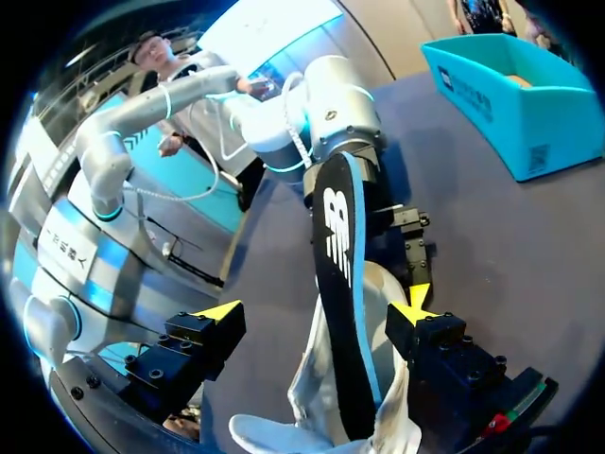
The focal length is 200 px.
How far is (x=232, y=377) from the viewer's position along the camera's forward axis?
0.294m

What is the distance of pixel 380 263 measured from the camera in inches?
9.95

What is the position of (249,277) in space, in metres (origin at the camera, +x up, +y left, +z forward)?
(-0.101, 0.150, 0.421)

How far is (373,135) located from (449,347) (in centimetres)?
21.6

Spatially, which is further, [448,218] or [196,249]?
[196,249]

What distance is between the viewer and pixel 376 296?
135mm

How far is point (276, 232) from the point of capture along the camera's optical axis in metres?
0.445

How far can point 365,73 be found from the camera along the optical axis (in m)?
1.287

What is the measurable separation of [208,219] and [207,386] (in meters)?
2.287

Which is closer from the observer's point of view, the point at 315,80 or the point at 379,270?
the point at 379,270

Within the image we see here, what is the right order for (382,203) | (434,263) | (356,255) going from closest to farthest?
1. (356,255)
2. (382,203)
3. (434,263)

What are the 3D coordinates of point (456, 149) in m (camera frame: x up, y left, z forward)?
(0.139, -0.236, 0.253)

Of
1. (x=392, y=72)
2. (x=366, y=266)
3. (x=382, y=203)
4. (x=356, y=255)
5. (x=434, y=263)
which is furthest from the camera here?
(x=392, y=72)

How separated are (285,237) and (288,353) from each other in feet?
0.758

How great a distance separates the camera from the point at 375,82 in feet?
4.425

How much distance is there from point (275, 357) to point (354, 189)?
0.292m

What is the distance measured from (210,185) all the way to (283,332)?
260.1cm

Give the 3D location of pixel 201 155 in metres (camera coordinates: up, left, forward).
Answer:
(1.064, 1.580, 2.279)

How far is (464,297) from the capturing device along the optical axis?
16.3 cm

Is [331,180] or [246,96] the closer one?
[331,180]

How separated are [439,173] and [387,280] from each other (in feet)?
0.714

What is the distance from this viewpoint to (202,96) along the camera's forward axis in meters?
0.397

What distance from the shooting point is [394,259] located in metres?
0.242
